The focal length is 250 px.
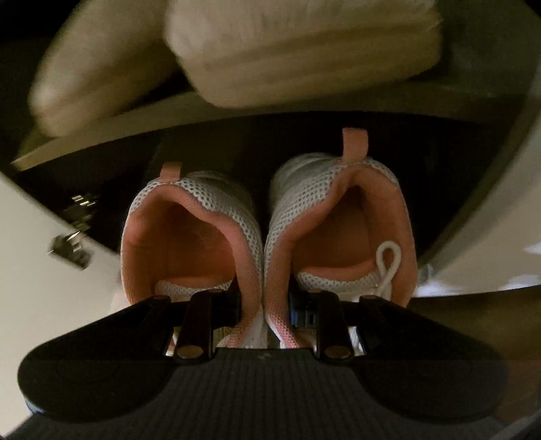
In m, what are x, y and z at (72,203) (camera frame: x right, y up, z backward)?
(-0.254, 0.021, -0.268)

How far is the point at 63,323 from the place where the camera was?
23.6cm

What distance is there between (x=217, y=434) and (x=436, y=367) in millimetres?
51

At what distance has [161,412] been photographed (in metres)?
0.035

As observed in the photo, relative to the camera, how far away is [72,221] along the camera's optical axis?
0.268 meters

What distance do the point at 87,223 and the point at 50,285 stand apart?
103 millimetres

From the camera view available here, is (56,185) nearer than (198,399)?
No

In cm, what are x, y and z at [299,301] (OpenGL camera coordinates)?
(1.5, -3.3, -9.7)

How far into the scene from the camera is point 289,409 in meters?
0.039

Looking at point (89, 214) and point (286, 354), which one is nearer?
point (286, 354)

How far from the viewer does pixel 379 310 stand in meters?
0.076

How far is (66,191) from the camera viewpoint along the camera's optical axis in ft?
0.839

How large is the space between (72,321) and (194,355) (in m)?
0.330

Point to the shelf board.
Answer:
(169, 112)

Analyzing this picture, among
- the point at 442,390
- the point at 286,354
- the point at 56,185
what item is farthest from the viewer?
the point at 56,185

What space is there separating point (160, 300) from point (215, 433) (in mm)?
61

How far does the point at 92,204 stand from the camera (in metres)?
0.300

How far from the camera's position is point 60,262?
0.805 feet
